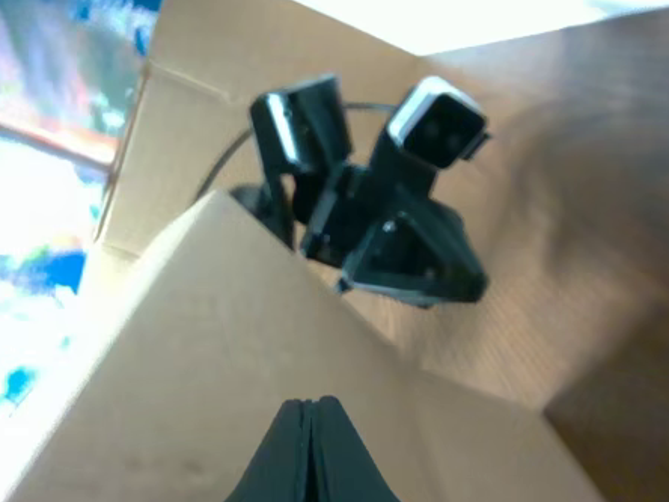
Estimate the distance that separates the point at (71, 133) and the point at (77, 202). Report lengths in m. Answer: 0.144 m
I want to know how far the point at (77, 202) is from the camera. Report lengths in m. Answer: 0.999 m
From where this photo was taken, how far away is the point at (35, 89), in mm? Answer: 912 mm
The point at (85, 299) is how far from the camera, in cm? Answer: 106.7 cm
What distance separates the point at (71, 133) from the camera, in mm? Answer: 946 mm
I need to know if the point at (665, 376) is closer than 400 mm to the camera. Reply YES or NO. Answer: YES
